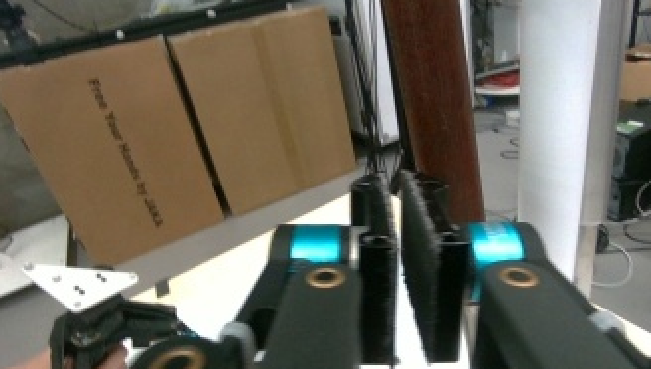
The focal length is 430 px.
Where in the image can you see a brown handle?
(431,74)

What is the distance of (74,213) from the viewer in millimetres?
1949

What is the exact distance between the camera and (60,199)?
1.907 m

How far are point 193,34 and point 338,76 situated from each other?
72.6 cm

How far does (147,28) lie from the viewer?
120.6cm

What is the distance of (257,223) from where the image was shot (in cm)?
218.0

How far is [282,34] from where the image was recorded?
81.53 inches

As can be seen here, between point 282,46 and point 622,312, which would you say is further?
point 282,46

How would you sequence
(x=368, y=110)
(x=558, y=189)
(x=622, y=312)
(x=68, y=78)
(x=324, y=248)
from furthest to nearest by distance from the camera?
(x=68, y=78) > (x=368, y=110) > (x=622, y=312) > (x=558, y=189) > (x=324, y=248)

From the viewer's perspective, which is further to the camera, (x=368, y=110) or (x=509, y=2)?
(x=509, y=2)

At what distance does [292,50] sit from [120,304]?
1.835 metres

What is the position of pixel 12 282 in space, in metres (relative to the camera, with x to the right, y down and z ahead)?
(-1.429, 0.452, 2.041)

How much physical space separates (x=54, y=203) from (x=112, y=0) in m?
1.232

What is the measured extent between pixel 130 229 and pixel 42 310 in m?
0.486

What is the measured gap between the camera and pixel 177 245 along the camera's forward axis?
2.168 m

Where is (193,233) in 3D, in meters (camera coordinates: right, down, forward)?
(-0.663, 0.247, 2.217)

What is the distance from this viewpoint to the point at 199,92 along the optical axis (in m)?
2.001

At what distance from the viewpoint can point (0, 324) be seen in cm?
190.6
